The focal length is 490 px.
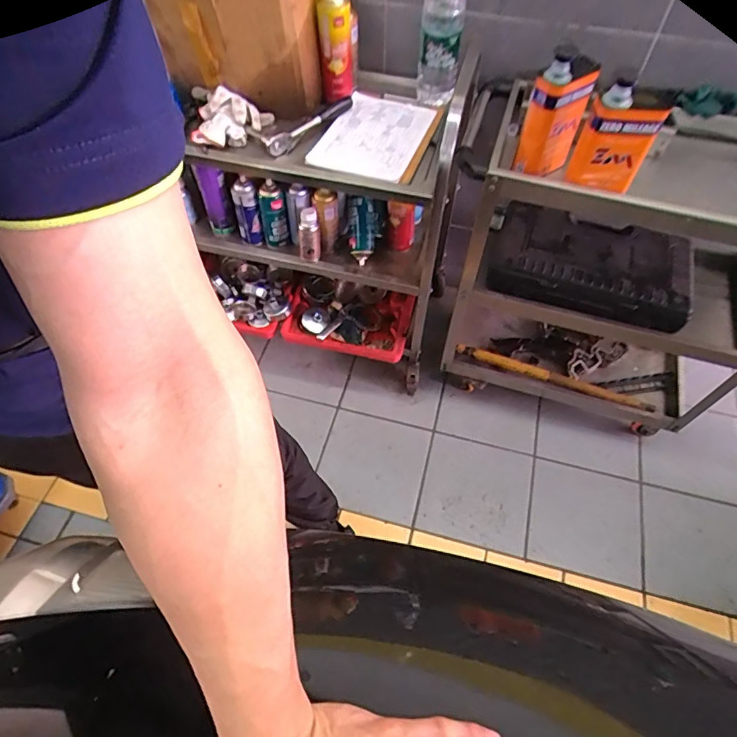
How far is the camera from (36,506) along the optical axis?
139.8 cm

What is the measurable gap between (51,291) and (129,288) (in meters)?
0.028

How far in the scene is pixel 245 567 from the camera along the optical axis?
270 millimetres

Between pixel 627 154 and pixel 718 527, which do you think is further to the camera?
pixel 718 527

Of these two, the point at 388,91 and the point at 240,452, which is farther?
the point at 388,91

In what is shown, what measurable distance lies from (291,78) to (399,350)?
0.739 m

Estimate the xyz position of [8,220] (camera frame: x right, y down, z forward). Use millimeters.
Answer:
(-128, -53, 176)

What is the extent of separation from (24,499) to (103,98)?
1573mm

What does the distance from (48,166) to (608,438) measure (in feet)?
5.378

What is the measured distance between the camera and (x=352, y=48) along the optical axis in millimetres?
1129

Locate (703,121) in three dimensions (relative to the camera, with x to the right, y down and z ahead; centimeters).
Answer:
(69.5, -51.2, 102.5)

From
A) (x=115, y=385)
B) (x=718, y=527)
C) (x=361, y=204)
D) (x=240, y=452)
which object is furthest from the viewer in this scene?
(x=718, y=527)

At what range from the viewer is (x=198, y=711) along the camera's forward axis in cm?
39.2

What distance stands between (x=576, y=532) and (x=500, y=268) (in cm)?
79.6

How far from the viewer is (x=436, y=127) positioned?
3.772 feet

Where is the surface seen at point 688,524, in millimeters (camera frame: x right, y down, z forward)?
(910, 442, 1406)

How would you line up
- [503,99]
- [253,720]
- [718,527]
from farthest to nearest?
[718,527]
[503,99]
[253,720]

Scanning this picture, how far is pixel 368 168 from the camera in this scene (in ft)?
3.526

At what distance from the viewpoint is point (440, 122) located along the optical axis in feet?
3.779

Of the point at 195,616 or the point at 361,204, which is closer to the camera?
the point at 195,616

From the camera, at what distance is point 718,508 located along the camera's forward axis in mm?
1430

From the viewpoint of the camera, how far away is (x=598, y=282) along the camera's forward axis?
1.144 m

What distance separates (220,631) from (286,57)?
1113 mm
